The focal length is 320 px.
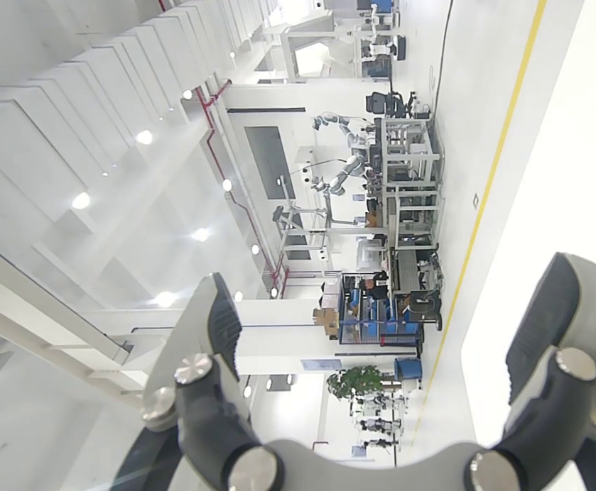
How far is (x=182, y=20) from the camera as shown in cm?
695.8

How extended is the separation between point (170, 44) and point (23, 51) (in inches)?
84.03

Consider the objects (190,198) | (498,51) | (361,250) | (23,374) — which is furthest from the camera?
(190,198)

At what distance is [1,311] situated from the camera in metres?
5.556

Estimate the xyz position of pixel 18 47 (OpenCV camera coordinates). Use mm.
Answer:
(-4076, -3030, 6159)

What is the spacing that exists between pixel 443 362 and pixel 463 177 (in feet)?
8.310

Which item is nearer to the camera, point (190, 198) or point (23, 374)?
point (23, 374)

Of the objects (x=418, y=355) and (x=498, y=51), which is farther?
(x=418, y=355)

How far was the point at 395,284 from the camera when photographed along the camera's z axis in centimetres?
480.6

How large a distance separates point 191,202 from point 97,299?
2.621m

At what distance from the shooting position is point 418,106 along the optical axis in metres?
5.298

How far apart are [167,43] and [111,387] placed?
6623mm

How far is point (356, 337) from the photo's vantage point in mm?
5944

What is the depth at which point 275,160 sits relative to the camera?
8.703 metres

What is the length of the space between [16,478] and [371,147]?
7.203m

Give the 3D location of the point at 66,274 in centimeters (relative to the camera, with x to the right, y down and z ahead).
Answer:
(-361.6, 50.7, 636.6)

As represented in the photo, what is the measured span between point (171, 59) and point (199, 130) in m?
1.323

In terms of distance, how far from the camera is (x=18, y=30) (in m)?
6.098

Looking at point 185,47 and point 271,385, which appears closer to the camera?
point 185,47

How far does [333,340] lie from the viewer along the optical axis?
248.58 inches

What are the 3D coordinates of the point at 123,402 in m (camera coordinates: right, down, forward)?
(-3.191, 3.077, 7.140)

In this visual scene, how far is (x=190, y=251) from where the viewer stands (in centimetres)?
808.5

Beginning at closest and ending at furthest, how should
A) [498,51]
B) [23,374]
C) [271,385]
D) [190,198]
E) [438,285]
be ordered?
[498,51] → [438,285] → [23,374] → [190,198] → [271,385]
